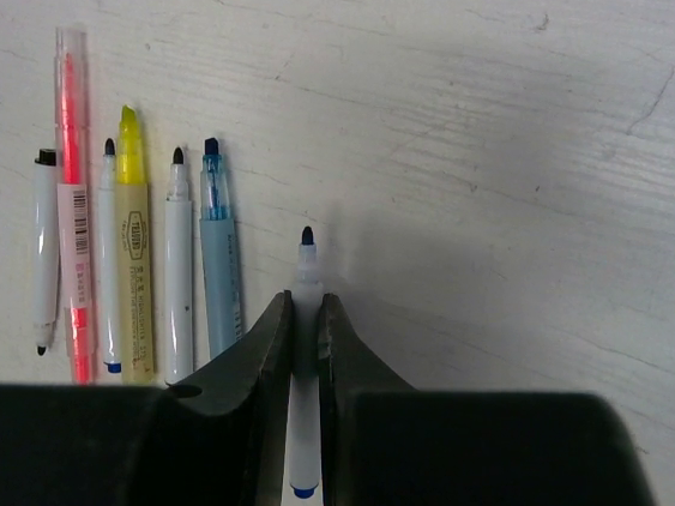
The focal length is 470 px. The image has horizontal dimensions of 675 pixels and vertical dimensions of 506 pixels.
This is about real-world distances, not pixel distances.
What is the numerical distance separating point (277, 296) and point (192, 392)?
0.229ft

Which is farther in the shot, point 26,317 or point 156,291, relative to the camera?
point 26,317

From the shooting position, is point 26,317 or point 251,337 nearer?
point 251,337

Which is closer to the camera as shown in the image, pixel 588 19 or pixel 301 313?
pixel 588 19

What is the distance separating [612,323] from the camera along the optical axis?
0.123 metres

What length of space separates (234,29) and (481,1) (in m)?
0.073

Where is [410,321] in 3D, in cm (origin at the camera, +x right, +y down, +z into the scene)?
(2.2, 2.1, 14.2)

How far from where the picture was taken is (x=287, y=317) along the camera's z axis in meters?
0.128

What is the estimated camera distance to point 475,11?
0.121 meters

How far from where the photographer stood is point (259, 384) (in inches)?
3.33

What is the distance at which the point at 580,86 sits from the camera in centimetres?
11.6

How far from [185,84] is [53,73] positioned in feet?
0.200

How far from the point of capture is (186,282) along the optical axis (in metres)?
0.163

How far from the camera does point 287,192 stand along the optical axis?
0.487 feet

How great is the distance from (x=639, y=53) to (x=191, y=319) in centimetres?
15.3

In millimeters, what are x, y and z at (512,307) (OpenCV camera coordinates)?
(49, 15, 131)

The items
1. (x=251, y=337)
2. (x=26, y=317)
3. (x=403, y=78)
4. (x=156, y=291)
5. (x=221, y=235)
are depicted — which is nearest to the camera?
(x=251, y=337)

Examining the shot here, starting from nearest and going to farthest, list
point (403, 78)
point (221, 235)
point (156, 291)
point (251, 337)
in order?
point (251, 337), point (403, 78), point (221, 235), point (156, 291)

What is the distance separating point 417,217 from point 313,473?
92mm

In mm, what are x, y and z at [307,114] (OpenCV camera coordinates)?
(-9, -42, 141)

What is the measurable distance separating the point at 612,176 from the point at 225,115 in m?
0.113

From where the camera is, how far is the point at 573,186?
12.1 centimetres

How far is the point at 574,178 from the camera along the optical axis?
120 millimetres
